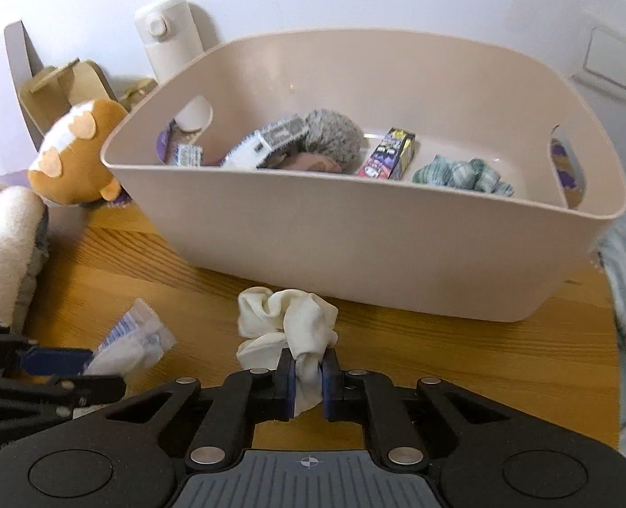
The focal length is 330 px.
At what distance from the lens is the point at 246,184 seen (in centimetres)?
13.8

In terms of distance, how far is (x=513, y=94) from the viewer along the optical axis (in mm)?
202

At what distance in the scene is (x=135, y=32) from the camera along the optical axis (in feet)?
0.978

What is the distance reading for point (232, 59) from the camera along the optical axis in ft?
0.825

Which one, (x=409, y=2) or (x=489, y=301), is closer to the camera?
(x=489, y=301)

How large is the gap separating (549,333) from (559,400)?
0.047 m

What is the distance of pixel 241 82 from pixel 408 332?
24.8 centimetres

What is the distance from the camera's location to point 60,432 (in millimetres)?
49

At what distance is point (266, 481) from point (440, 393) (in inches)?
2.03

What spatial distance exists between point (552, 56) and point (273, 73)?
0.898 ft

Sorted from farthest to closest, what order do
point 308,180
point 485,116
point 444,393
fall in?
point 485,116 → point 308,180 → point 444,393

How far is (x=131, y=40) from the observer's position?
0.309 metres

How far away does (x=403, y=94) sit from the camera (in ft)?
0.811

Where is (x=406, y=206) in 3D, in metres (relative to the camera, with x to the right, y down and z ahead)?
(0.035, -0.018, 0.122)

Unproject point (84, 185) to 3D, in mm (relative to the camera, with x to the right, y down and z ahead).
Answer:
(-236, -75, 284)

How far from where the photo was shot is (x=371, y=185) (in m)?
0.119

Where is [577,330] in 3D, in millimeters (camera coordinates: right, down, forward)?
(187, 51, 178)

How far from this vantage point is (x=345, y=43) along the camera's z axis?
0.745ft

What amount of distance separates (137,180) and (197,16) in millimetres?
256

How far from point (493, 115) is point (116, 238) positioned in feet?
1.175

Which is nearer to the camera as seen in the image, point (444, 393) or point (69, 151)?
point (444, 393)

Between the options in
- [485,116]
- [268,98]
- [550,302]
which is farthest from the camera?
[268,98]

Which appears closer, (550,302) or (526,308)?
(526,308)
